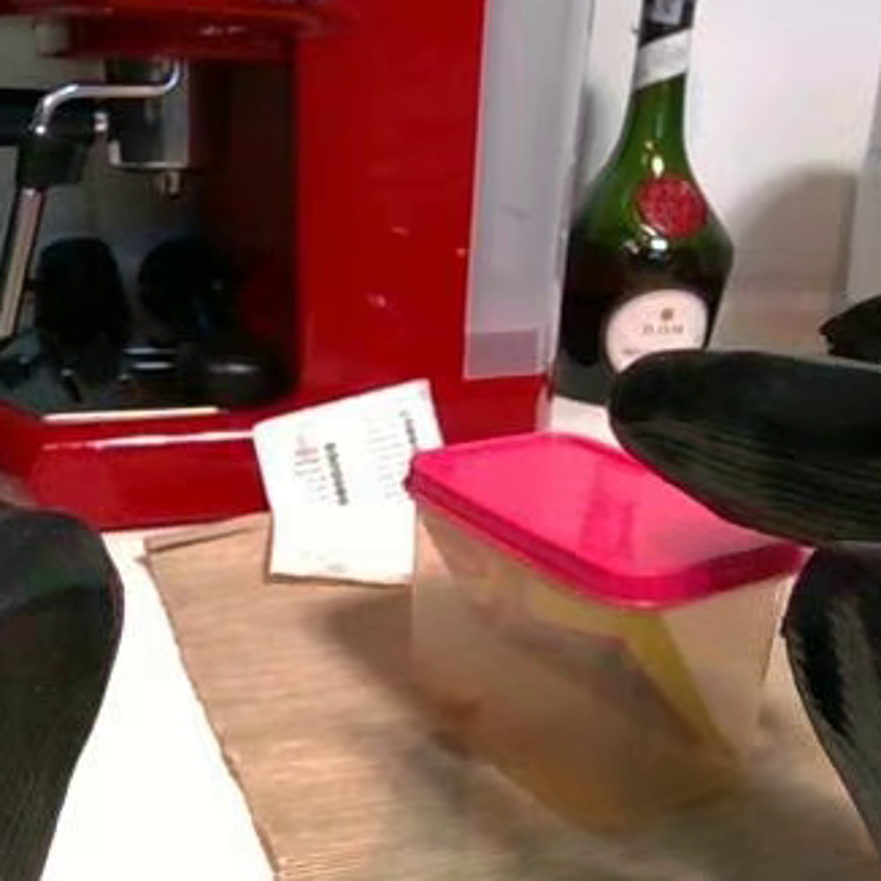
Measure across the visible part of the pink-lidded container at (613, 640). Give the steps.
Real size: about 8.9 cm
Endpoints: (413, 586), (763, 681)
Size in pixels = sqrt((763 - 413)^2 + (681 - 586)^2) = 363 px
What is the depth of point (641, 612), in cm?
23.0
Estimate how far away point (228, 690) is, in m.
0.303
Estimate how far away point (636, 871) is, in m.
0.234
